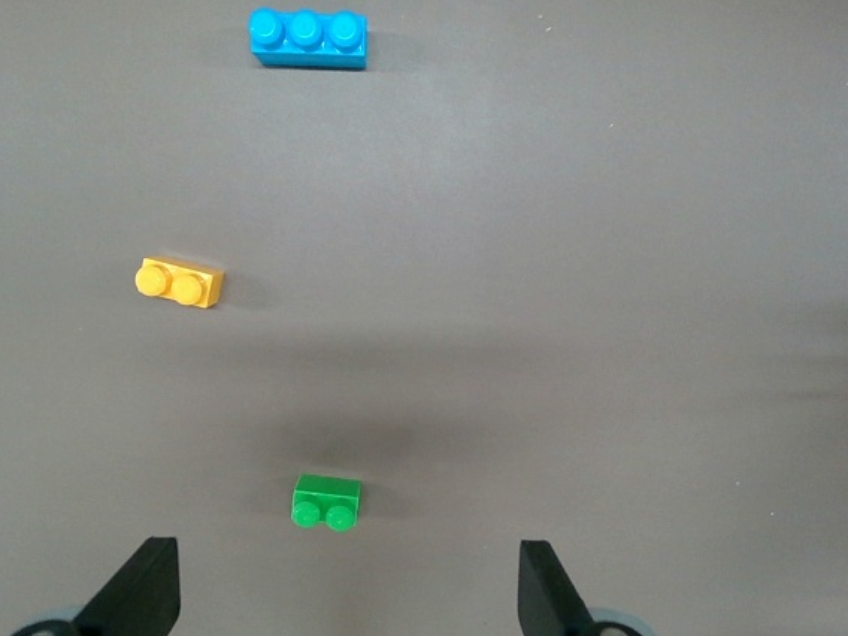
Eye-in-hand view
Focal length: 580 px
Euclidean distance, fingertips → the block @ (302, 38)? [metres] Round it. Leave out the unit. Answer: 0.43
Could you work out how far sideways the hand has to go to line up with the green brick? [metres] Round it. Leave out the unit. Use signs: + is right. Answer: -0.05
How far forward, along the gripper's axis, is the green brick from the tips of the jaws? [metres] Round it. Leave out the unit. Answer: 0.38
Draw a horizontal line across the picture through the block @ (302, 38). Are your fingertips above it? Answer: no
